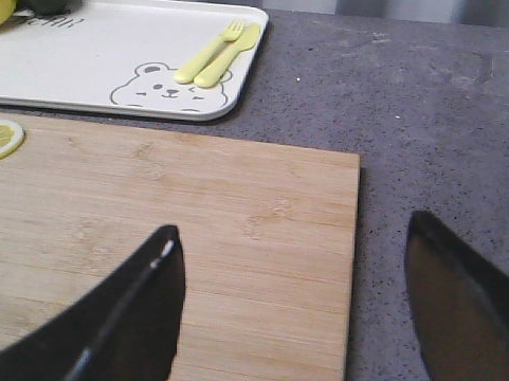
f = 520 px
Input: How big is the gap between the gripper tips and the cutting board seen at (49, 217)? A rough figure will do.
Output: ~292 millimetres.
Input: Euclidean distance, fingertips → the bear drawing? A rough figure will do.
Output: ~435 millimetres.
